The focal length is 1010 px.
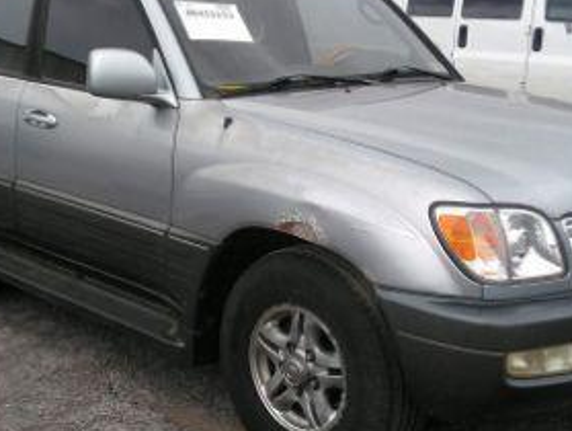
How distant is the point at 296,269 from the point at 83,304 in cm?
126

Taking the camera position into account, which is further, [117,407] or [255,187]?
[117,407]

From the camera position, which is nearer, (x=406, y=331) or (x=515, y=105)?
(x=406, y=331)

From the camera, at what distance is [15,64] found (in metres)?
4.45

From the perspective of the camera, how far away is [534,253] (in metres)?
2.97

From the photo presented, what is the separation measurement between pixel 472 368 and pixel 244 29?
1800mm

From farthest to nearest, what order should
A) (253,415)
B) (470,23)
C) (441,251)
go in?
1. (470,23)
2. (253,415)
3. (441,251)

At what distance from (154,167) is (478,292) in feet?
4.57

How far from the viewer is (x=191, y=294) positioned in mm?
3645

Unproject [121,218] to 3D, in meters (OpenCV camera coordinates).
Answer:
(-0.64, 0.01, 3.88)

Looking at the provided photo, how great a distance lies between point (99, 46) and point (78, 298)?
104cm

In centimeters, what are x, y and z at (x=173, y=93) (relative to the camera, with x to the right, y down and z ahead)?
(-42, -45, 372)

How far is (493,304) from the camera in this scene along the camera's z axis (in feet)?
9.50

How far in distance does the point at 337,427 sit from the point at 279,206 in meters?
0.74

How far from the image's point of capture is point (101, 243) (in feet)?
13.1

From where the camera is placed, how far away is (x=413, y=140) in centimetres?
332

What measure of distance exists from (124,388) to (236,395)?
825 mm

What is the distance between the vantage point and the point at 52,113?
4171 millimetres

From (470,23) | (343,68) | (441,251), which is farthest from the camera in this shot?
(470,23)

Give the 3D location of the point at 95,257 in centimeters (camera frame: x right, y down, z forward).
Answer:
(-77, 17, 405)

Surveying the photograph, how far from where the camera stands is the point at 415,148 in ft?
10.6

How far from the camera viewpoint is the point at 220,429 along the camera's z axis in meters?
3.82

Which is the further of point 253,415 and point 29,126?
point 29,126
